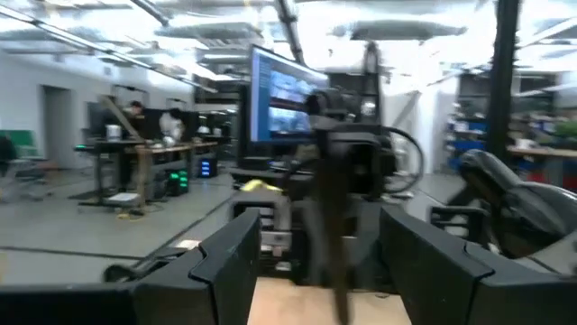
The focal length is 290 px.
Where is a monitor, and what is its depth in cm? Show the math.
Position in the image: (283, 80)
Opposite edges: (288, 141), (290, 59)
Size in the image = sqrt((290 - 288)^2 + (141 - 59)^2) = 82 px
Real size ≈ 39.5 cm
Depth = focal length * real size / size in the image = 290 * 39.5 / 82 = 139.7 cm
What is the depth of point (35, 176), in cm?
457.8
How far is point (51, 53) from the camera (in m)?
5.07
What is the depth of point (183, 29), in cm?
489.5
